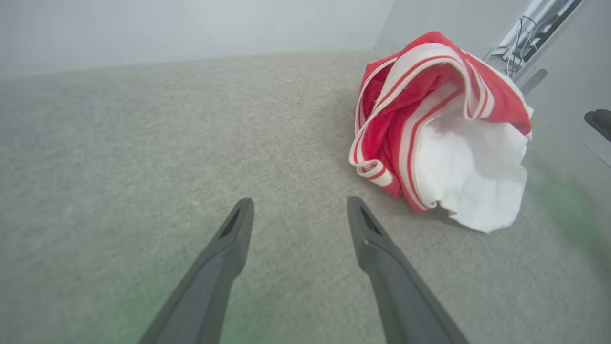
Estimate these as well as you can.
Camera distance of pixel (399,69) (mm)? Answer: Looks like 147 mm.
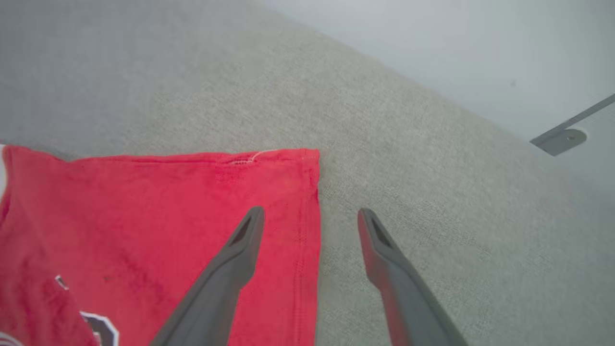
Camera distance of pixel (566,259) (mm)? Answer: Looks like 224 mm.
